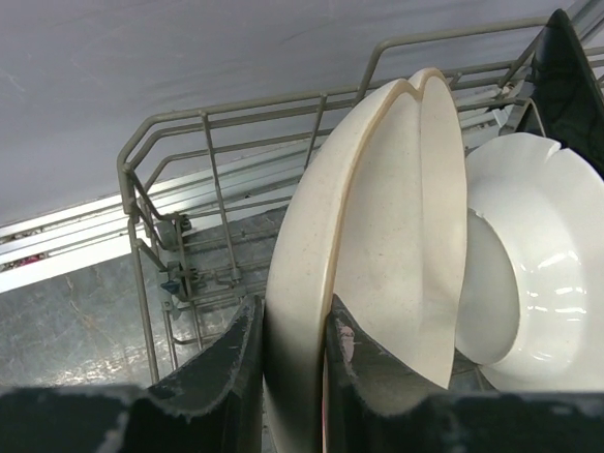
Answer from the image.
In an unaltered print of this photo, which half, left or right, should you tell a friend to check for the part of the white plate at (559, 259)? right
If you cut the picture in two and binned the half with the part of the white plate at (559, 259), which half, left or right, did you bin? right
